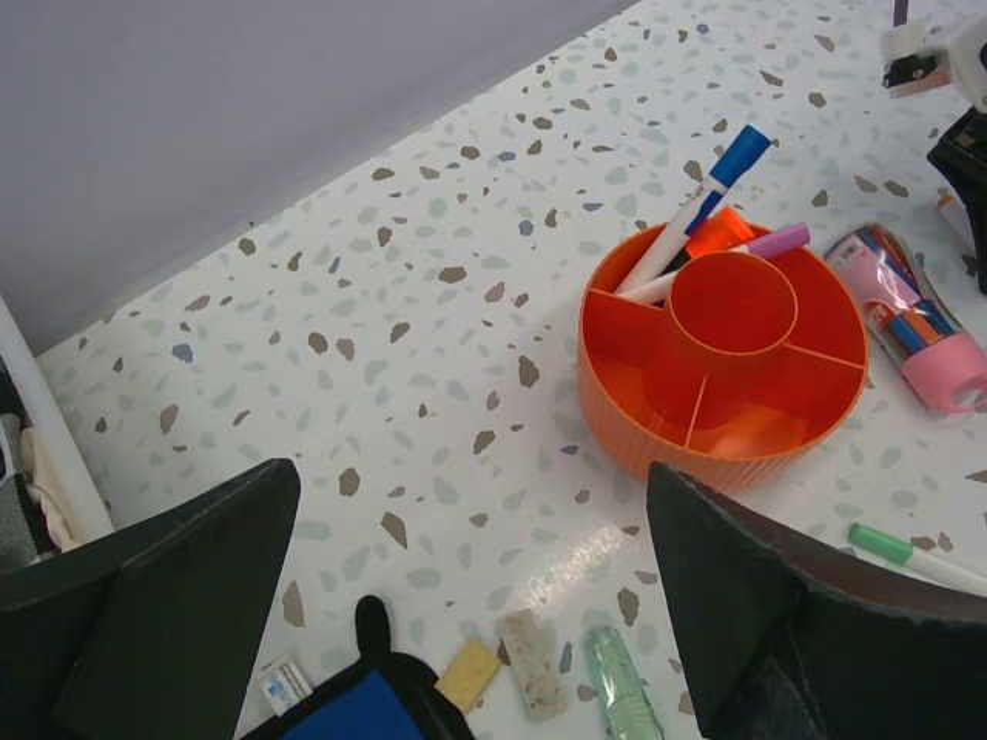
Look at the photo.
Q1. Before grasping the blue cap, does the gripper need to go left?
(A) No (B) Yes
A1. A

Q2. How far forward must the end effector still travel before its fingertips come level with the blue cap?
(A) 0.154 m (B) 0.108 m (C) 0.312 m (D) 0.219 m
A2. D

